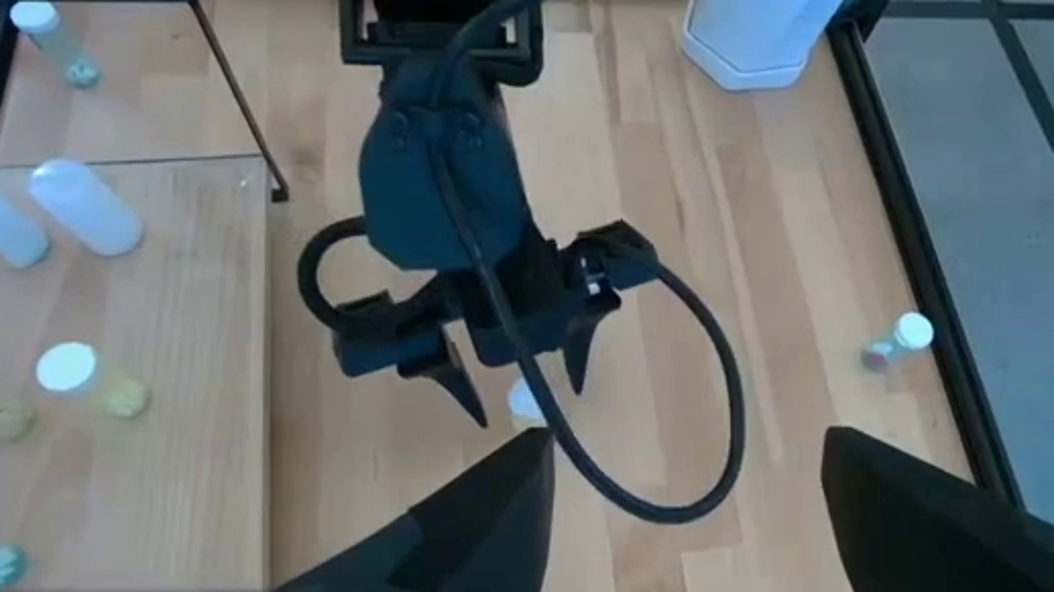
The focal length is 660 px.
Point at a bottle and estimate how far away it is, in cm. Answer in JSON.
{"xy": [72, 194], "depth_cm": 37.6}
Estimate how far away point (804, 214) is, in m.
0.578
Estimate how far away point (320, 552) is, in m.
0.418
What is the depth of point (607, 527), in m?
0.452
